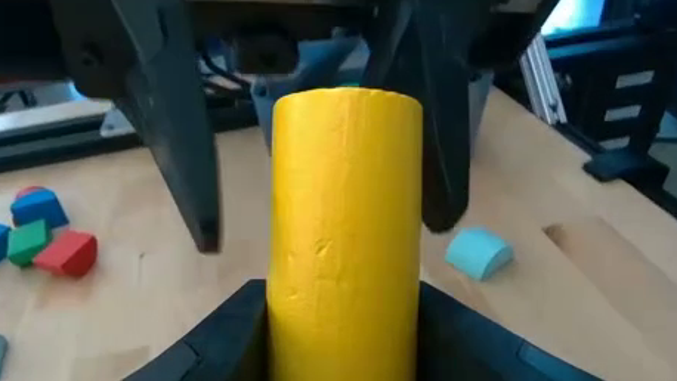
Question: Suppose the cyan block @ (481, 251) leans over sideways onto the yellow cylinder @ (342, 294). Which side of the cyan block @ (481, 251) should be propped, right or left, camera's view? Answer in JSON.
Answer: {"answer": "left"}

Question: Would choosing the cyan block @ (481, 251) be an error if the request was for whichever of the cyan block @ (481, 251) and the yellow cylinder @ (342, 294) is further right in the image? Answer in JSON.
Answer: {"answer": "no"}

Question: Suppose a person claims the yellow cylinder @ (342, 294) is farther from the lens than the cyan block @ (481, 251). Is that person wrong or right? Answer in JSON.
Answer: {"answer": "wrong"}

